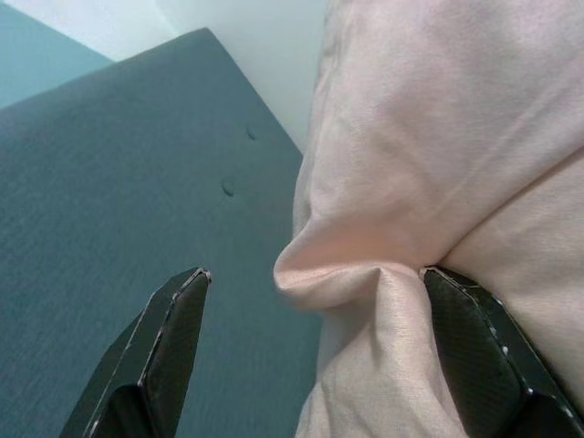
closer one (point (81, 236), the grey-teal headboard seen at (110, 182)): Point (81, 236).
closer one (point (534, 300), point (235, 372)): Point (534, 300).
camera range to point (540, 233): 80 millimetres.
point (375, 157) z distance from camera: 93 millimetres.
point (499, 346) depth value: 75 millimetres.
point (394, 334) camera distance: 92 millimetres.
